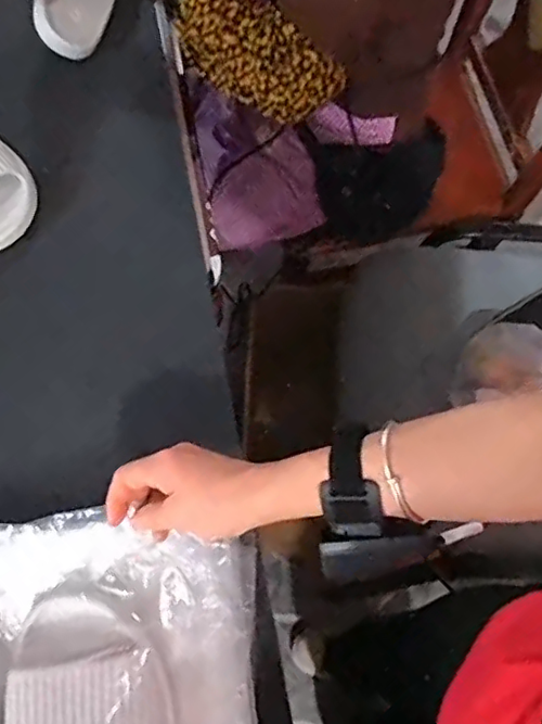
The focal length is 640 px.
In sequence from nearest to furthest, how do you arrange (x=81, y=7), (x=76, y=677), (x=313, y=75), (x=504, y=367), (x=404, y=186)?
(x=76, y=677) < (x=313, y=75) < (x=81, y=7) < (x=504, y=367) < (x=404, y=186)

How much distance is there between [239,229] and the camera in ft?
3.42

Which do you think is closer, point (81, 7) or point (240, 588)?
point (240, 588)

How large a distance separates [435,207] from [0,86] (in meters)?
0.68

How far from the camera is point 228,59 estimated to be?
709 millimetres

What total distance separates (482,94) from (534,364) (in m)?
0.60

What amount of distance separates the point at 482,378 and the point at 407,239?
0.30 meters

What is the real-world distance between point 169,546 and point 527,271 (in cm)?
79.5

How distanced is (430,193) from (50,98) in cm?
61.2

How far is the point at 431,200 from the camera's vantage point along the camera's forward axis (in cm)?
107.0

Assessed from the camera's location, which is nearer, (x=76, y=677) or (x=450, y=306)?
(x=76, y=677)

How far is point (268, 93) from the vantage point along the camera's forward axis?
70.8 centimetres

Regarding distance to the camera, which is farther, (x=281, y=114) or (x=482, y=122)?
(x=482, y=122)

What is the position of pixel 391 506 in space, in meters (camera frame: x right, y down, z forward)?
(0.069, 0.084, 0.376)

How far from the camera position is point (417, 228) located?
3.531 feet

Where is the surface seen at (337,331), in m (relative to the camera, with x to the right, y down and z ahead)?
(0.114, -0.052, 1.127)

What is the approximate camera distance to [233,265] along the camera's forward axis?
1.11m

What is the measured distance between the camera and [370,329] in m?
1.12

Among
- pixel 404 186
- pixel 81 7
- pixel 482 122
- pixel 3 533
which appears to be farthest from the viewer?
pixel 482 122

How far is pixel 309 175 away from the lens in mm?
986

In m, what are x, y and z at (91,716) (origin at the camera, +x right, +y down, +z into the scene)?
(-0.116, 0.230, 0.405)

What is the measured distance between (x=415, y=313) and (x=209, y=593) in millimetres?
720

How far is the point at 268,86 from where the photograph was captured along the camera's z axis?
0.70 m
